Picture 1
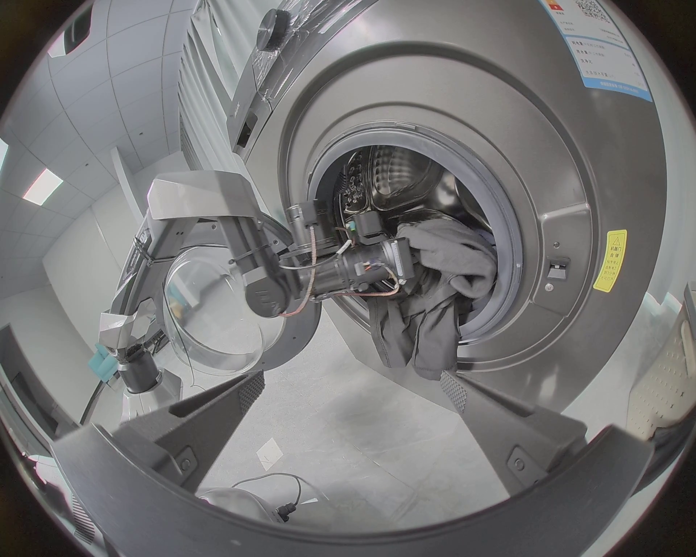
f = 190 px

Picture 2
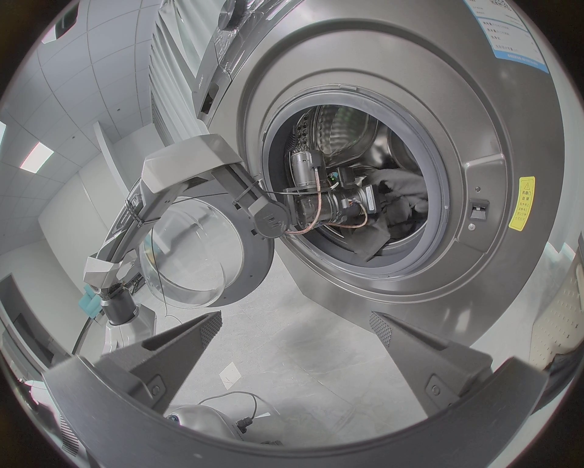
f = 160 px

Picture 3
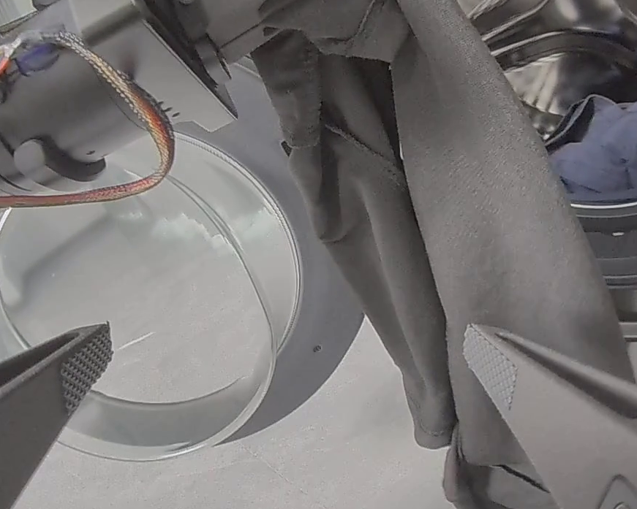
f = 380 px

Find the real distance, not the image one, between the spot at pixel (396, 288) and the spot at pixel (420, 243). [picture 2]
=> 0.129 metres
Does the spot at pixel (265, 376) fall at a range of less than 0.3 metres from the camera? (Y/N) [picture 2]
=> N
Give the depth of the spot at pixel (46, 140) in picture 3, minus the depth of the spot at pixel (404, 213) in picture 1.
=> -0.422 metres
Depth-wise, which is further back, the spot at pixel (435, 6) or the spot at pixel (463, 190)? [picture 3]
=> the spot at pixel (463, 190)
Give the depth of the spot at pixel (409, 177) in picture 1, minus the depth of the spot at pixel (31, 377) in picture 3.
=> 0.363 metres
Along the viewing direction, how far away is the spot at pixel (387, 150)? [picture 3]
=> 0.148 metres
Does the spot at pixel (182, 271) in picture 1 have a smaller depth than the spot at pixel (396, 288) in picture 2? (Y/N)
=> N
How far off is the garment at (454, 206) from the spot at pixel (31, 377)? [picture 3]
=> 0.136 metres
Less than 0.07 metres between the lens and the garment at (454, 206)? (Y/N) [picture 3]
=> N
